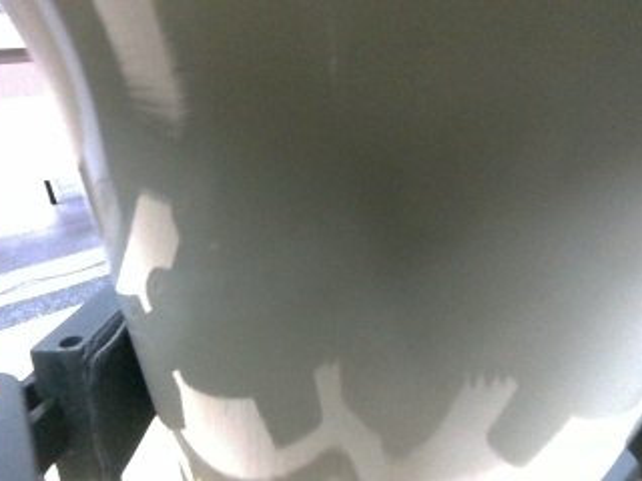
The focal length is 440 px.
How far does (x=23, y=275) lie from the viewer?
152.5cm

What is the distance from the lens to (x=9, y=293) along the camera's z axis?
1.44m

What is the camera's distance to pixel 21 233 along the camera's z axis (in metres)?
1.76

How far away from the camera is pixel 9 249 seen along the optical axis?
1662 millimetres

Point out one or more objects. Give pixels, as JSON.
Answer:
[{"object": "tumbler wall", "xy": [408, 201]}]

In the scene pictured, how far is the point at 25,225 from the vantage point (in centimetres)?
182.3
